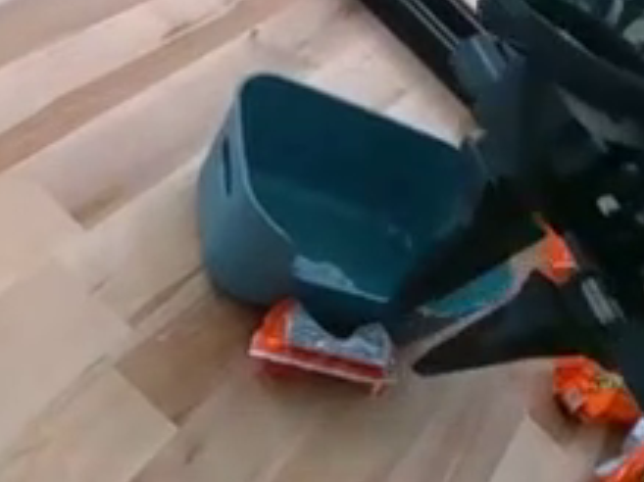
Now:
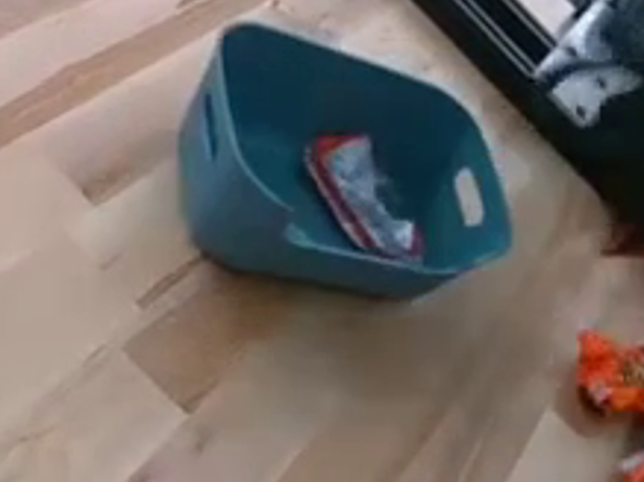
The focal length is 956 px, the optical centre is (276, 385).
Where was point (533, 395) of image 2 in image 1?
[511, 404]
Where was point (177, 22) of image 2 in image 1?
[162, 53]
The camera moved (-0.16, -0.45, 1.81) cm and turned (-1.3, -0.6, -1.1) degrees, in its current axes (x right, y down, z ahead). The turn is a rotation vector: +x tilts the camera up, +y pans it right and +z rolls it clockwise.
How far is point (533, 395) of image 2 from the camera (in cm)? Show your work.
Same point in image 1: (511, 404)
Lens distortion: small
Without the rotation = (511, 404) rotated by (1.3, 0.6, 1.1) degrees = (521, 387)
Parallax in x = 521 - 533 = -12 px
Pixels from centre = 521 - 276 = 245 px
Depth = (focal length · move right - pixels from centre · move ahead) / parallax = (956 · (-0.16) - 245 · 1.81) / (-12) = (-152.96 - 443.45) / (-12) = -596.41 / (-12) = 49.7 cm
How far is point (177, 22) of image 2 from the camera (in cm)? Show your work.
Same point in image 1: (162, 53)
Lens distortion: small
Without the rotation = (162, 53) rotated by (1.3, 0.6, 1.1) degrees = (178, 27)
Parallax in y = 27 - 22 = 5 px, too small to triangulate
Depth by eye ≈ 49.4 cm
